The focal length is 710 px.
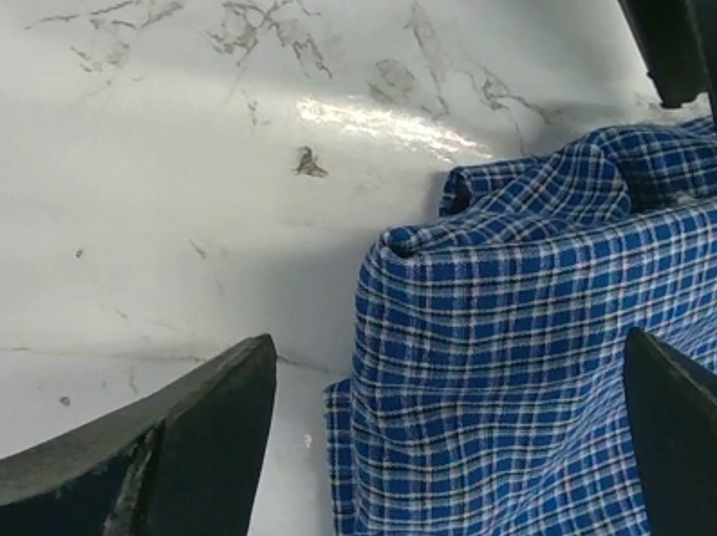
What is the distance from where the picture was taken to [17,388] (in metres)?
0.18

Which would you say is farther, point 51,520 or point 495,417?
point 495,417

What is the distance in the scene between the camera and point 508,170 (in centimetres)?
19.2

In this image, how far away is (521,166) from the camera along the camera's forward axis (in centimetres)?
19.3

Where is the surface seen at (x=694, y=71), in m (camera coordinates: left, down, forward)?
(-0.090, -0.053, 0.179)

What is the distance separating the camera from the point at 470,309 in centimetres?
14.9

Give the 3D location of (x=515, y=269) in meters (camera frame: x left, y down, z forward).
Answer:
(-0.033, 0.000, 0.146)

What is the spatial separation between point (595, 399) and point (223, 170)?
0.359 ft

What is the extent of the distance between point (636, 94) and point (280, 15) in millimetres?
111

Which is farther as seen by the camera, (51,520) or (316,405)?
(316,405)

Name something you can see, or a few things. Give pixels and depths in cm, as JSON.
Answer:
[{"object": "cloth", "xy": [582, 475], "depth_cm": 18.4}]

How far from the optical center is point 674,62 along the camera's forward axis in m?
0.18

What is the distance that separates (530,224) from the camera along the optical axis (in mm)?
161

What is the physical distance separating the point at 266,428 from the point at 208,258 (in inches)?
2.23

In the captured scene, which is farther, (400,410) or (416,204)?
(416,204)

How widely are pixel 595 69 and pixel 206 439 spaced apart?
0.16m

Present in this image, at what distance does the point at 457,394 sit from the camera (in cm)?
15.9

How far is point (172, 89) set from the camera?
0.595 ft
